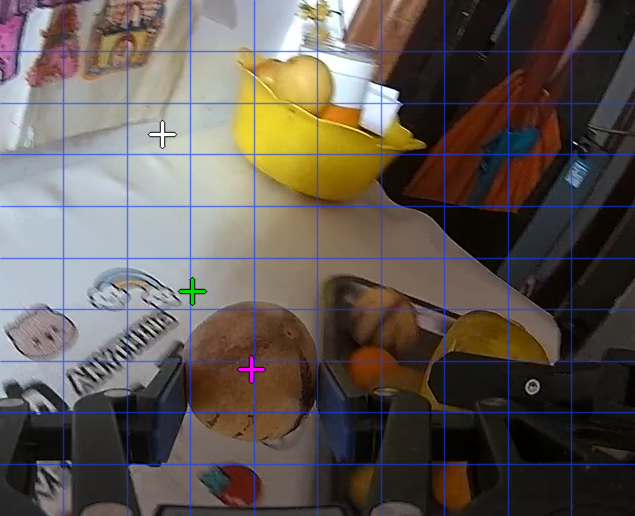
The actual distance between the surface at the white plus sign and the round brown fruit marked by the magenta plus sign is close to 15.4 inches.
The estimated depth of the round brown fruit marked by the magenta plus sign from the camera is 5.3 inches.
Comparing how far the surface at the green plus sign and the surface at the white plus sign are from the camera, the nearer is the surface at the green plus sign.
